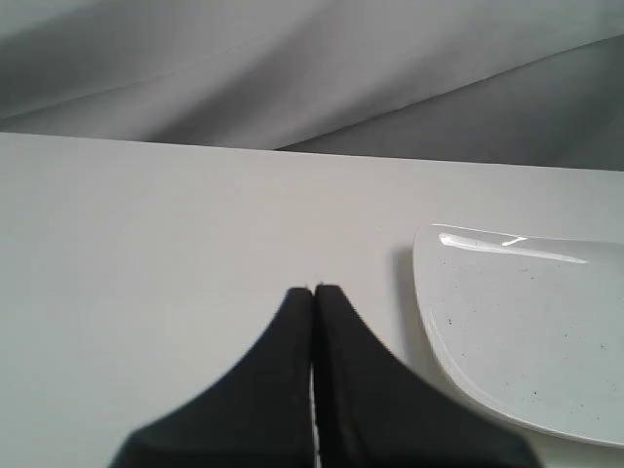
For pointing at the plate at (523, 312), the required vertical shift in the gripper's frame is down.
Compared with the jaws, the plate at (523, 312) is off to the right.
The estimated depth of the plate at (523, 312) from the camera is 41.3 centimetres.
